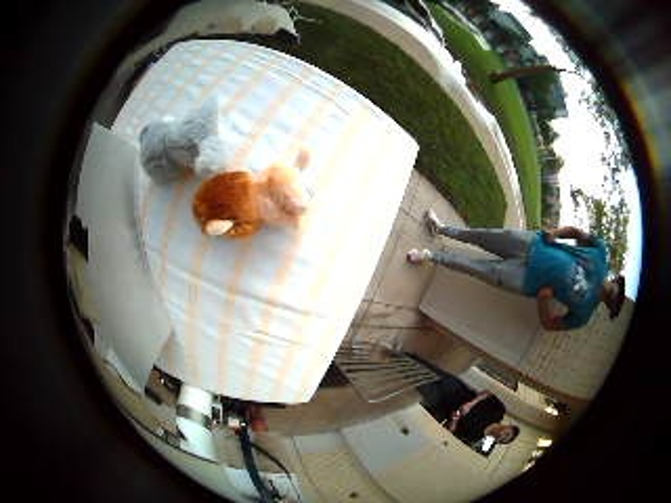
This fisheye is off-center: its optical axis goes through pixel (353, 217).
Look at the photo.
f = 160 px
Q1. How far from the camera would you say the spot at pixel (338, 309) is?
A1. Roughly 278 mm.

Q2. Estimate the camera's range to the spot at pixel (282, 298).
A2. Roughly 230 mm.

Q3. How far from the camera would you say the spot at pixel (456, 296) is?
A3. Roughly 1245 mm.

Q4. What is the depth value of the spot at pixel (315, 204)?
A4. Roughly 239 mm.

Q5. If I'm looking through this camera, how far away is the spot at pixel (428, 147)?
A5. Roughly 1269 mm.

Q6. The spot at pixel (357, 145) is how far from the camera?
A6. Roughly 256 mm.

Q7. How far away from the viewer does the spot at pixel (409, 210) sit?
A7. Roughly 1283 mm.

